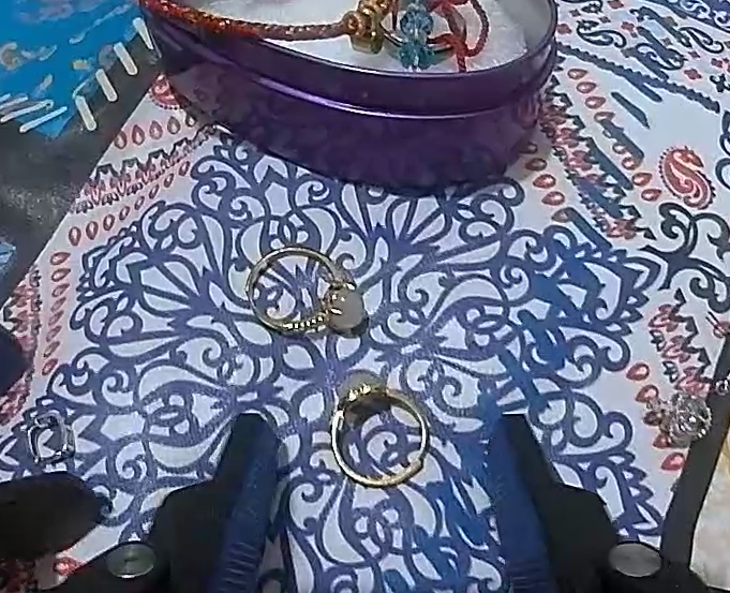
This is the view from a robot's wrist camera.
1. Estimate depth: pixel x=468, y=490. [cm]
11.6
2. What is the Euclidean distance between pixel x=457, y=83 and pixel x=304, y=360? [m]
0.062
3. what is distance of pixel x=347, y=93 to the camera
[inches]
5.1
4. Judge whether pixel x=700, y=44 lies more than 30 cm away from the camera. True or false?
false
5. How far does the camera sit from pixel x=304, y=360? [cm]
13.1
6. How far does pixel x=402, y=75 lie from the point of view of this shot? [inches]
4.8
